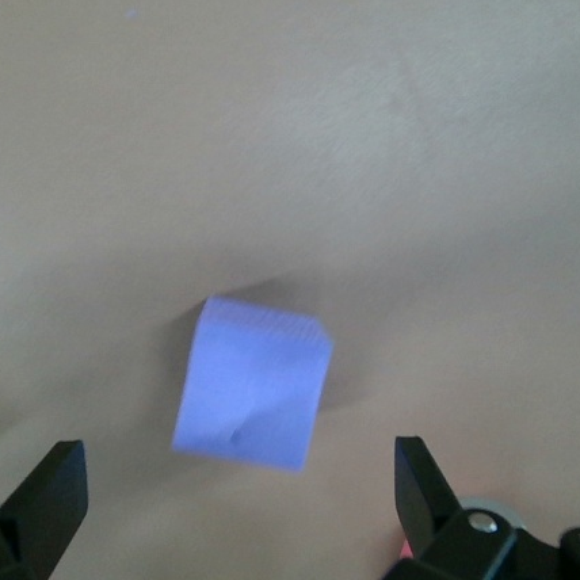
remaining gripper advance to the loose purple block at [252, 385] in centimeters?
Answer:
6.5 cm
